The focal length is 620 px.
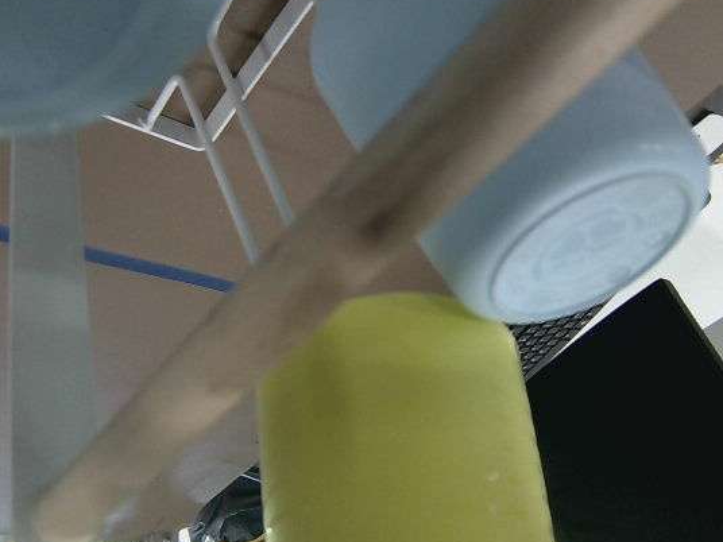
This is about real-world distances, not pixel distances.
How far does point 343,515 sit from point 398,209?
0.070m

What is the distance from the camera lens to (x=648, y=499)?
0.442 metres

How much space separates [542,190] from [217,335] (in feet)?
0.196

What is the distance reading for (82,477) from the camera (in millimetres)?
117

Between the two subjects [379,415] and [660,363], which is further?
[660,363]

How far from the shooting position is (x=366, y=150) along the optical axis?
0.078 metres

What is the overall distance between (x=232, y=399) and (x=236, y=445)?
471mm

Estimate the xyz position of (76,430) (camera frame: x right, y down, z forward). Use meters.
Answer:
(-0.067, 0.037, 0.146)

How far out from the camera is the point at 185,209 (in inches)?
12.03

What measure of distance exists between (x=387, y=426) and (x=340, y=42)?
91 mm

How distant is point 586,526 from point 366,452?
42.9cm

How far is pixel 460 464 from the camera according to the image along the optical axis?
0.401 feet

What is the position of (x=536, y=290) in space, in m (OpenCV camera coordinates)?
(0.038, 0.004, 0.134)

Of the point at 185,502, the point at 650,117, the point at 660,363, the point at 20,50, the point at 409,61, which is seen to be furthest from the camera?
the point at 185,502

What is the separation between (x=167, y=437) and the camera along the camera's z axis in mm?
107

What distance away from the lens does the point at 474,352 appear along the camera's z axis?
0.134 meters

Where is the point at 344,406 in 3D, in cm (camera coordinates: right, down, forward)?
(-0.3, 2.8, 12.7)

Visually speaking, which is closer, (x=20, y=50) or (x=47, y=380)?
(x=20, y=50)

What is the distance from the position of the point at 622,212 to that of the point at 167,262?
0.860 ft

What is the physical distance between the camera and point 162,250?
12.75 inches

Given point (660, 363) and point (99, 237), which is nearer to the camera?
point (99, 237)

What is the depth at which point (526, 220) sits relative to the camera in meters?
0.112

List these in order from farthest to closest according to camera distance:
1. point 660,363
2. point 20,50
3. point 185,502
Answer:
point 185,502 → point 660,363 → point 20,50
